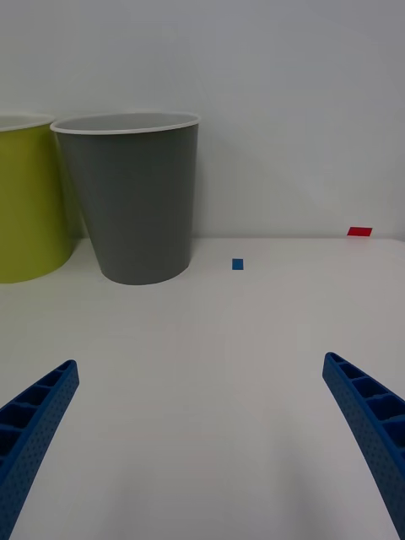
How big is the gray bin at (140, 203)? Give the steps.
Actual size ~ 28.1 cm
Opposite edges: (124, 114), (124, 284)
Size in pixels = 284 - 114 = 170 px
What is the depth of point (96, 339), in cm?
41.4
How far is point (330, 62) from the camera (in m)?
0.496
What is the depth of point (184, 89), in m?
0.528
